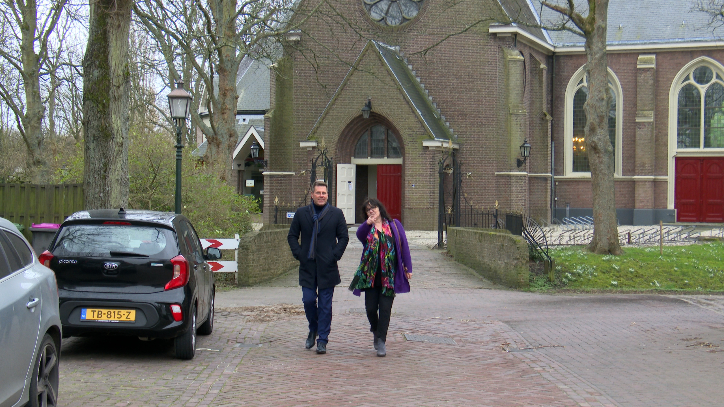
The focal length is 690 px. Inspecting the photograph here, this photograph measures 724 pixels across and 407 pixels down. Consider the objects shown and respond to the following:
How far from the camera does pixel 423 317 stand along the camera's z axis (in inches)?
403

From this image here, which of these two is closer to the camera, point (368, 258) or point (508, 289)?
point (368, 258)

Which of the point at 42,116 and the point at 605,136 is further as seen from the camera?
the point at 42,116

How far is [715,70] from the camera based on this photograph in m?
31.6

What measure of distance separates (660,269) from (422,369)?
10307 millimetres

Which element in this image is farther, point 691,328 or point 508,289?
point 508,289

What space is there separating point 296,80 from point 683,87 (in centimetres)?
1796

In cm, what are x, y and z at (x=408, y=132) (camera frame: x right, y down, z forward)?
(177, -270, 2627)

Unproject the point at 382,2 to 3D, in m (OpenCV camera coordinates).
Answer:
(0.86, -8.58, 29.28)

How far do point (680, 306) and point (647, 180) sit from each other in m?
22.3

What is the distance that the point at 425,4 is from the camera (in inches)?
1128

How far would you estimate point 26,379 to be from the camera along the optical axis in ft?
14.2

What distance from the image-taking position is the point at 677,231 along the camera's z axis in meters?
24.5

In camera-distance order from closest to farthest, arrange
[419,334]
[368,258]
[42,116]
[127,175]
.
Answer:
[368,258] → [419,334] → [127,175] → [42,116]

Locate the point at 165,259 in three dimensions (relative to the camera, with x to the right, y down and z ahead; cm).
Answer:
(-195, 55, 682)

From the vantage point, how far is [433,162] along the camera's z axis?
2609 centimetres

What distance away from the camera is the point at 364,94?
26.9 meters

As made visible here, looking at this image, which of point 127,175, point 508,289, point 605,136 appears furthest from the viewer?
point 605,136

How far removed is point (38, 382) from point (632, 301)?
10.1 metres

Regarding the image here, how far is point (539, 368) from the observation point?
6.91 m

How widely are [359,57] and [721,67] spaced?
685 inches

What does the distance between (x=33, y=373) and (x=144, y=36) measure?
2613 centimetres

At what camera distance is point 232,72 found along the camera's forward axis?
19.9m
